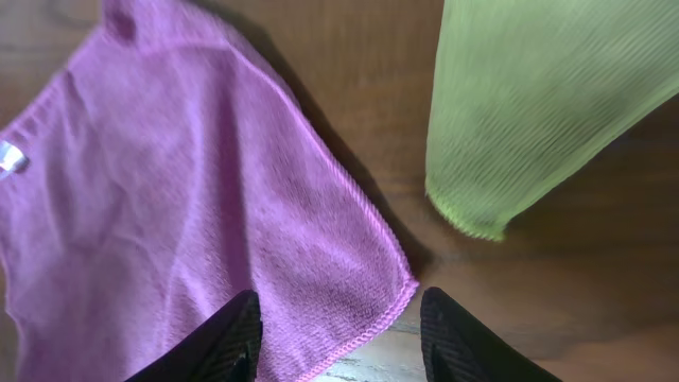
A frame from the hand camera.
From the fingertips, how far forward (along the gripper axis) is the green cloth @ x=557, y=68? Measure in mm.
about 58 mm
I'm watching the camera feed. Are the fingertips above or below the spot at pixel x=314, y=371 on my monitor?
above
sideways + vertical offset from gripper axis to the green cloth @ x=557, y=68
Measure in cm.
right 7.9 cm, up 6.0 cm
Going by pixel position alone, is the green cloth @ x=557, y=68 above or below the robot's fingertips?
above
